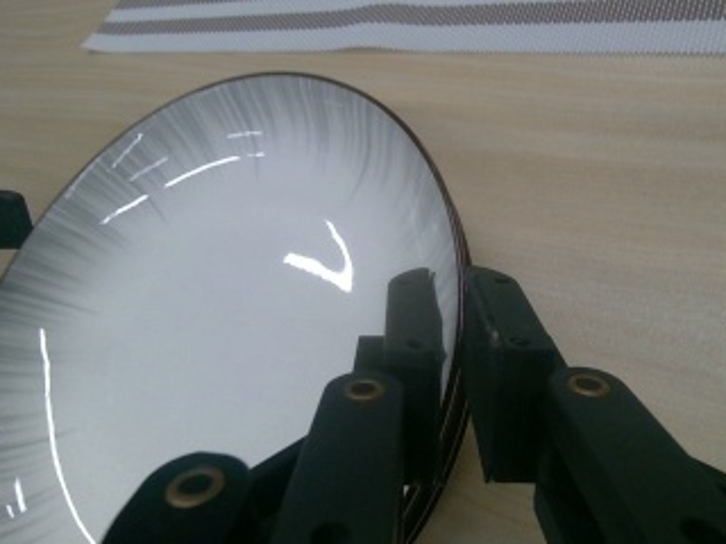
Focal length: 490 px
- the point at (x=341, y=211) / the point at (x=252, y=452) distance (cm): 8.2
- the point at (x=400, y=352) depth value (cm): 7.3
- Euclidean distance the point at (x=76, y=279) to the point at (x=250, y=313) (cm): 7.8
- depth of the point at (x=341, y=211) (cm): 17.0
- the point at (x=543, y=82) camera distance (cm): 18.5
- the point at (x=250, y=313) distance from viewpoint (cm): 17.8
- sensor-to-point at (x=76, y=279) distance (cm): 20.3
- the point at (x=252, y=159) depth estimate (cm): 18.9
